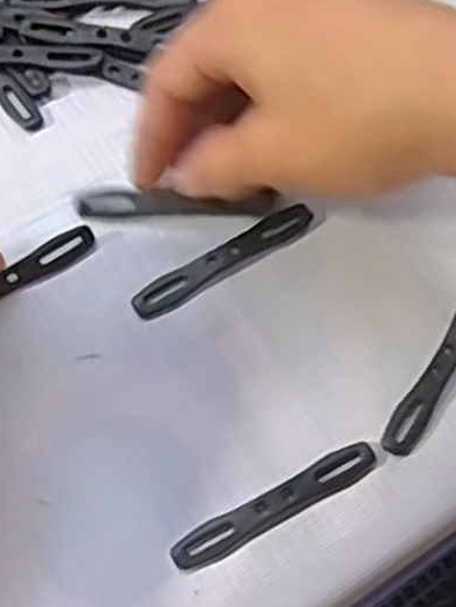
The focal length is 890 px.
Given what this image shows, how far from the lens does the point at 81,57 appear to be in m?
0.33

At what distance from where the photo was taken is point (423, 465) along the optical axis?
0.28m

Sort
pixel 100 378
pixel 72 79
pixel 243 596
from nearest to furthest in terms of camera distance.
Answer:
pixel 243 596 < pixel 100 378 < pixel 72 79

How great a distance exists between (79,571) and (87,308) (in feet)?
0.28

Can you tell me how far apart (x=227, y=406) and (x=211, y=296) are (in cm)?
3.8

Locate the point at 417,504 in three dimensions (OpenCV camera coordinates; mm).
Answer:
(59, 63, 273)

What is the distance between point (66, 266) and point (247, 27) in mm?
106

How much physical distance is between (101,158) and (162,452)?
0.361ft

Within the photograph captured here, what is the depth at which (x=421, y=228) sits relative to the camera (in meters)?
0.31

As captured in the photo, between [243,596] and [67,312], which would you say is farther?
[67,312]

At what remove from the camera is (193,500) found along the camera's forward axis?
0.27 metres

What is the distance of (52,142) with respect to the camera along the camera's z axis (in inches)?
12.74

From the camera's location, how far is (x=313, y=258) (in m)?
0.30

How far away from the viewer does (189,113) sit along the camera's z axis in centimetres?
27.7

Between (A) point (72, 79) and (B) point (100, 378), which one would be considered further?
(A) point (72, 79)

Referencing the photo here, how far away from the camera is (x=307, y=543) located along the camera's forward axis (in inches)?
10.53

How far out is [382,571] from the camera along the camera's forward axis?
0.27m

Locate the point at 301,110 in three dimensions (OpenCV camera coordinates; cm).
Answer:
(1.9, -5.0, 23.4)

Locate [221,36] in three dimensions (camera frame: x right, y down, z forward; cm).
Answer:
(-0.2, -7.3, 24.7)

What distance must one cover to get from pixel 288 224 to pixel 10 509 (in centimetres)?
13.1

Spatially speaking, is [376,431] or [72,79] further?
[72,79]

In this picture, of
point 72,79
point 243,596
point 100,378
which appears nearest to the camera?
point 243,596

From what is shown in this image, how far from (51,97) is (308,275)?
116mm
